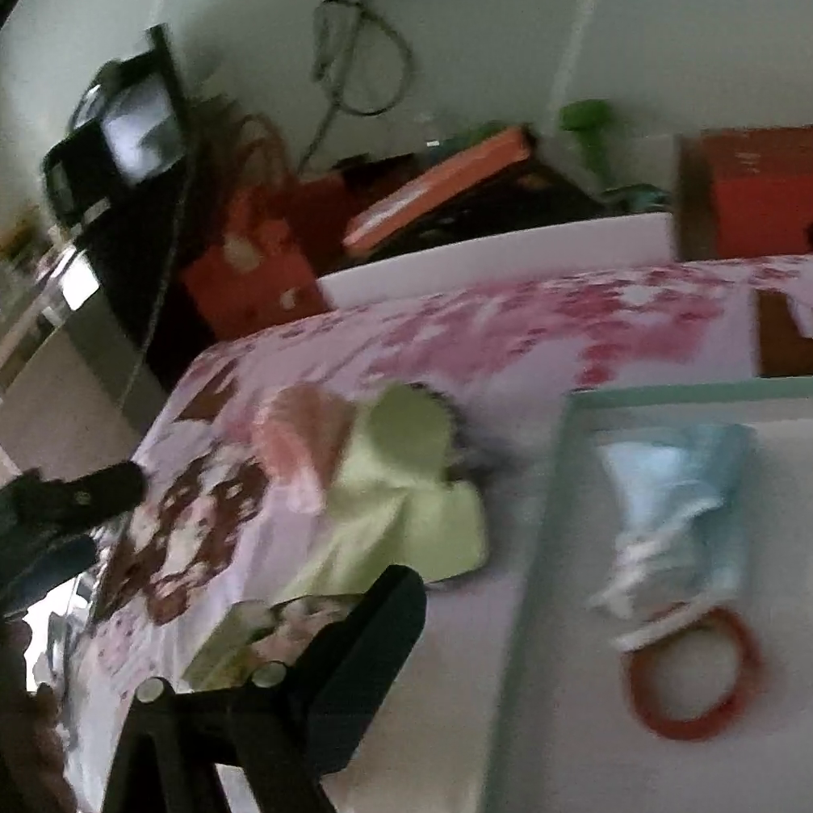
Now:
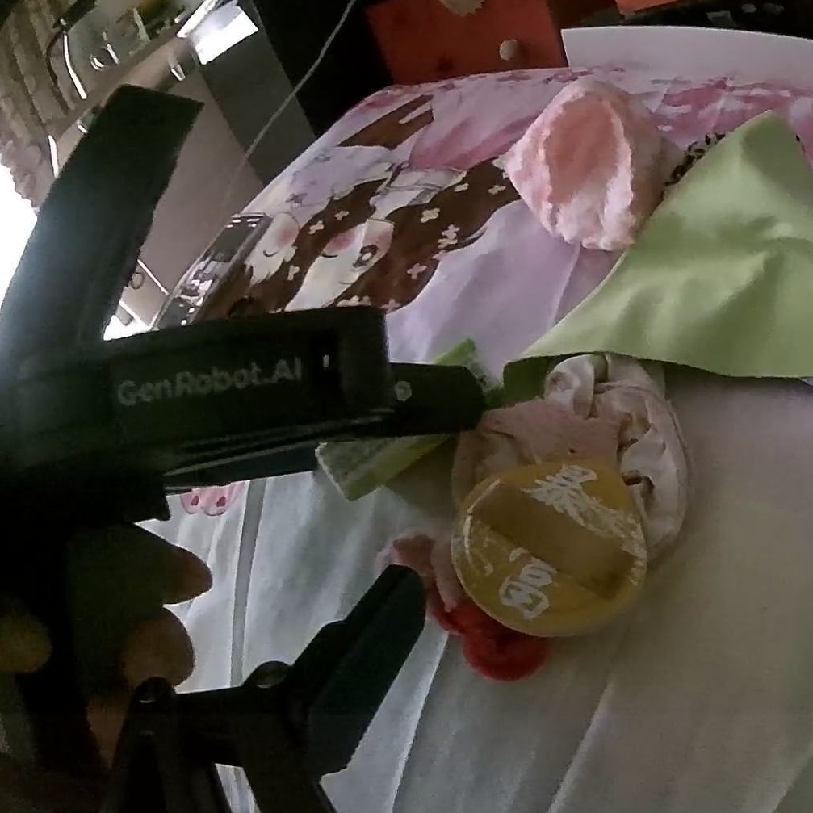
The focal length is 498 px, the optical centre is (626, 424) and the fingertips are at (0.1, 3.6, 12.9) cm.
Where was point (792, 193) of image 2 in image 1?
[395, 455]
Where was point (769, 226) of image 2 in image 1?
[387, 483]
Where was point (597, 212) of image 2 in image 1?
[304, 490]
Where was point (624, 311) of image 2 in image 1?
[323, 561]
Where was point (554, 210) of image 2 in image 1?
[285, 490]
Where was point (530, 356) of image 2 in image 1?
[274, 604]
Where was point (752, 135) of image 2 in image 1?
[374, 411]
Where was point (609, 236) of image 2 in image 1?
[316, 505]
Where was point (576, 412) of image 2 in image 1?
[288, 639]
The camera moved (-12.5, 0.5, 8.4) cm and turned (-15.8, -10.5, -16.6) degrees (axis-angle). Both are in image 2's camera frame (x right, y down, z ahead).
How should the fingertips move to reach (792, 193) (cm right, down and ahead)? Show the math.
In image 1: (395, 455)
Lens distortion: too large to triangulate
Depth by eye ~ 16.0 cm
Right of the camera ~ 6.0 cm
Down from the camera ~ -8.4 cm
Offset = (right, down, depth) - fingertips = (6.0, -8.4, 16.0) - (0.1, 3.6, 12.9) = (5.9, -12.0, 3.1) cm
Between the fingers? no
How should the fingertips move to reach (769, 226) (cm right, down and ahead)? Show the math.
In image 1: (387, 483)
Lens distortion: too large to triangulate
Depth by eye ~ 16.4 cm
Right of the camera ~ 5.1 cm
Down from the camera ~ -7.1 cm
Offset = (right, down, depth) - fingertips = (5.1, -7.1, 16.4) - (0.1, 3.6, 12.9) = (5.0, -10.7, 3.5) cm
Between the fingers? no
